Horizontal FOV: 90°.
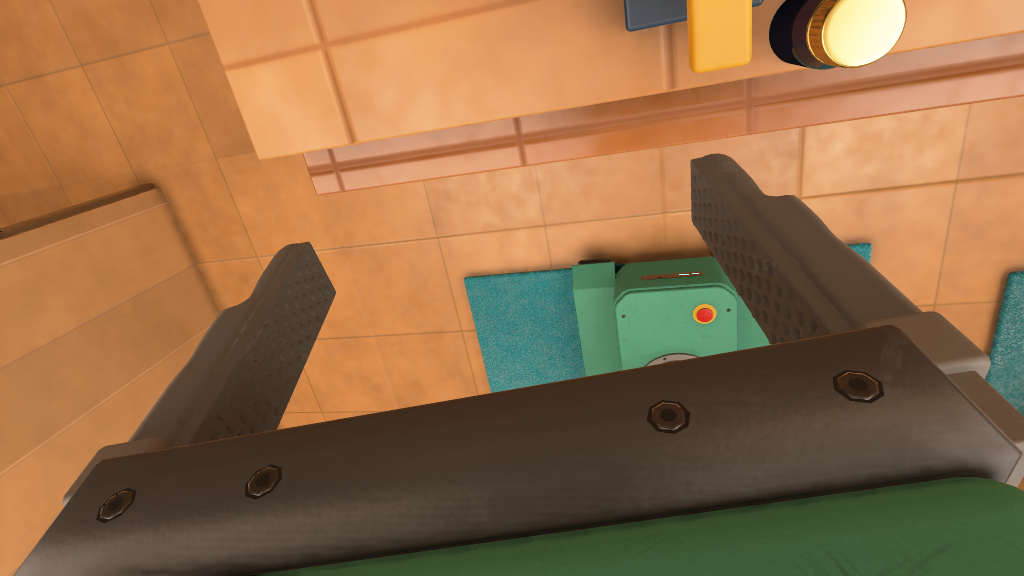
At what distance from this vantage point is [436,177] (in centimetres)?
38.7

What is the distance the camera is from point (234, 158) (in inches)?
56.41

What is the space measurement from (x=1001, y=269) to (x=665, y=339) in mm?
778

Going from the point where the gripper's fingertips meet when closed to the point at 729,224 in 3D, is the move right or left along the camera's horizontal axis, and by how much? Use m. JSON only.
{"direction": "right", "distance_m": 0.053}

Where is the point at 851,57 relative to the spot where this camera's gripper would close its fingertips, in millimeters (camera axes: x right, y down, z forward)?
(134, -72, 45)

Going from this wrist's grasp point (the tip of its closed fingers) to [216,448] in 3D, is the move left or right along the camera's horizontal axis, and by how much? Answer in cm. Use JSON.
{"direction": "left", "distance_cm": 3.7}

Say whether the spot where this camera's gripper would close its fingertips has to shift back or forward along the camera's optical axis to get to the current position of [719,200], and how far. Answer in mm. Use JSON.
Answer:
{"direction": "back", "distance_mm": 30}

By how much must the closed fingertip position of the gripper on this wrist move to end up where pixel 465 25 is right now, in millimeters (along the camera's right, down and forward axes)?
(-23, -131, 138)

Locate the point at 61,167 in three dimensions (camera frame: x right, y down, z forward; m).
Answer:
(-1.382, -0.370, 1.571)

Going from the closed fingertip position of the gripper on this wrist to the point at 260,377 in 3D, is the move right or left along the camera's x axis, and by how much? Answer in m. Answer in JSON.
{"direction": "left", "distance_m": 0.054}

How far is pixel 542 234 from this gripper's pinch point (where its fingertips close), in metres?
1.20

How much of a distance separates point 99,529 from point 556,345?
1414mm

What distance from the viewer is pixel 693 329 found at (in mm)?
1114

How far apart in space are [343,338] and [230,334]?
5.262ft

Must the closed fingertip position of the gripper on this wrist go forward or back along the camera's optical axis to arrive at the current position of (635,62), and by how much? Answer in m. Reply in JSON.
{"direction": "forward", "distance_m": 0.128}

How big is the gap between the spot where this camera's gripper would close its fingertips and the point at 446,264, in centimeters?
130.5

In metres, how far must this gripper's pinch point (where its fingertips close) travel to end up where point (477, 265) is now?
1.28

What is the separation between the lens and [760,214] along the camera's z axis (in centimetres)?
10.9

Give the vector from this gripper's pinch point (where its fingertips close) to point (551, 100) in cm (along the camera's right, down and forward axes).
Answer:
(2.7, -9.2, 14.6)

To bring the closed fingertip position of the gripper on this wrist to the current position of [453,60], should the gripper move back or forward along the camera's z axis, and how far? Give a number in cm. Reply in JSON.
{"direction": "forward", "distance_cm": 14.7}
